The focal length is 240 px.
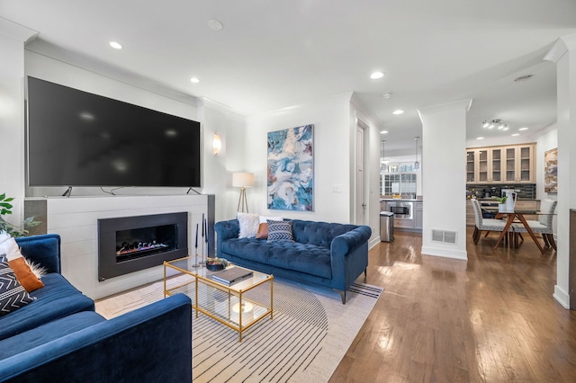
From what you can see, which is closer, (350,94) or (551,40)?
(551,40)

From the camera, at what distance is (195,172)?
3779mm

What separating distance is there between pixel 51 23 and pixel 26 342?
2.63 metres

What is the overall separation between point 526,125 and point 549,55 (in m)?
4.02

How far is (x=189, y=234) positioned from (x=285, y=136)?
228cm

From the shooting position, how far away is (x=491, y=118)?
16.5 feet

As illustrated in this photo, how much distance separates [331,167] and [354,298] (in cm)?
201

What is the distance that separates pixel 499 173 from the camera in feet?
22.8

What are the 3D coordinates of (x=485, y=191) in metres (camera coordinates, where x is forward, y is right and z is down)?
(7.25, 5.99, 0.01)

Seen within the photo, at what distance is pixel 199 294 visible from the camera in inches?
99.7

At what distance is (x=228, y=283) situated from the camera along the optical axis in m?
2.06

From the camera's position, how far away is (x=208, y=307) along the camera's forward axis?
89.0 inches

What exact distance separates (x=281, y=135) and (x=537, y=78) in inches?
145

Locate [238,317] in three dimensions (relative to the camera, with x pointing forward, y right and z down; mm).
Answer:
(2029, -417, 1074)

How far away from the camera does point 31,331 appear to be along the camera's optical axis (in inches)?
50.5

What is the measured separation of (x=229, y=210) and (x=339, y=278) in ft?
8.52

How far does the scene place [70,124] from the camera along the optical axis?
2.54 m

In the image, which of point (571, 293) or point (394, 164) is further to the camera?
point (394, 164)

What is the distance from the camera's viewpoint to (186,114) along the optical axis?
3953mm

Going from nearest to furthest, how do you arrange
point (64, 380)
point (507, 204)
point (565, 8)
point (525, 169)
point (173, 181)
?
point (64, 380), point (565, 8), point (173, 181), point (507, 204), point (525, 169)

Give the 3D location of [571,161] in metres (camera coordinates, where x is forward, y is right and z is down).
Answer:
(2.39, 2.84, -0.30)

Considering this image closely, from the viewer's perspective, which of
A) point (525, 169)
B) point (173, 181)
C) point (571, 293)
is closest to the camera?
point (571, 293)

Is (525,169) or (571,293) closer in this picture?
(571,293)
